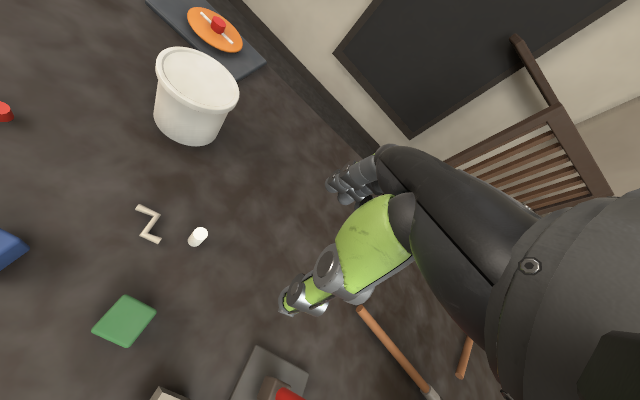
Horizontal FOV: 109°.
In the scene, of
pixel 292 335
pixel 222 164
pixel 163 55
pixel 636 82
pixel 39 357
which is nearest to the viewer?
pixel 39 357

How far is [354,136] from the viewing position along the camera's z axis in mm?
2178

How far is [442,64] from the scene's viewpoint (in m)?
1.574

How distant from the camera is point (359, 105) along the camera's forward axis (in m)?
2.045

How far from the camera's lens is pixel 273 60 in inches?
73.36

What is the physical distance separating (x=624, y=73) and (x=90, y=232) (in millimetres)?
2495

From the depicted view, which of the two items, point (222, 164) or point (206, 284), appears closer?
point (206, 284)

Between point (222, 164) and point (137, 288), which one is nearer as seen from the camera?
point (137, 288)

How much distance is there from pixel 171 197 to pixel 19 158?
0.432ft

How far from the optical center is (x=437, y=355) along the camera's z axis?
494mm

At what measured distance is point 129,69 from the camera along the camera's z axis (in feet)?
1.076

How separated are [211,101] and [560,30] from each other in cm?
197.6

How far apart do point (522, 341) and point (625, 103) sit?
8.062 feet

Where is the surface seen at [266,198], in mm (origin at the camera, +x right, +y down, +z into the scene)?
(-89, -3, 384)

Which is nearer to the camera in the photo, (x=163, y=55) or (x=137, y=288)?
(x=137, y=288)

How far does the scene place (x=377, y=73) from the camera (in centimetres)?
174.4

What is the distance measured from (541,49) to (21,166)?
2165mm

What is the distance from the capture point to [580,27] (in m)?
1.267

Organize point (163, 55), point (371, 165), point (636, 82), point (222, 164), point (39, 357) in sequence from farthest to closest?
1. point (636, 82)
2. point (222, 164)
3. point (163, 55)
4. point (39, 357)
5. point (371, 165)

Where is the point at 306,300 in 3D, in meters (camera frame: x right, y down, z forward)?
(-0.007, 0.053, 0.120)

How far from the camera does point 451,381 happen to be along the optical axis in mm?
489

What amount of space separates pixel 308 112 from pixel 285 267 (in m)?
0.369

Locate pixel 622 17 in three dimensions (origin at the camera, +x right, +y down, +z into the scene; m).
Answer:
(1.637, -0.987, 1.245)
